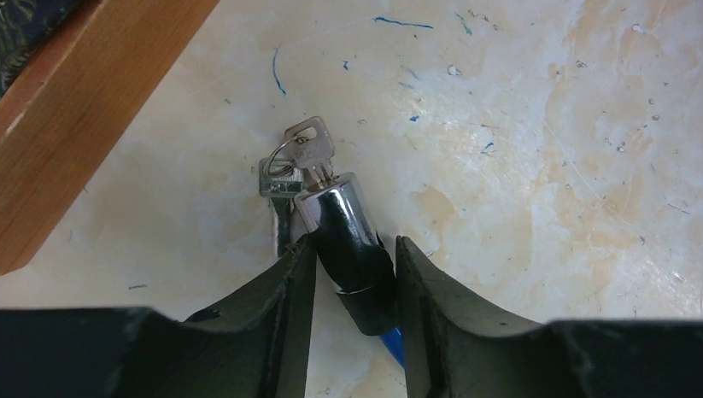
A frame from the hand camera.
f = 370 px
[request] How far off is point (629,261) from whoever took this picture?
1) 10 centimeters
2) 16 centimeters
[reply] 2
[request] I want to know how far point (421,359) is from the camera.
1) 8 centimeters
2) 2 centimeters
3) 4 centimeters
[reply] 1
[request] Compared to point (89,32), how much farther from the lens is point (358,321)?
1) 5 centimeters
2) 9 centimeters
3) 3 centimeters
[reply] 1
[request] Estimate the camera's range to point (500,220).
1) 4 centimeters
2) 7 centimeters
3) 16 centimeters
4) 2 centimeters
[reply] 3
[request] Distance of point (184,273) from the lens?
1) 26 centimeters
2) 15 centimeters
[reply] 2
[request] For the log: distance between point (358,321) and point (421,359)?
1) 6 centimeters
2) 11 centimeters
[reply] 1
[request] Next, the distance between point (629,261) and point (500,220).
1) 7 centimeters
2) 4 centimeters
[reply] 1
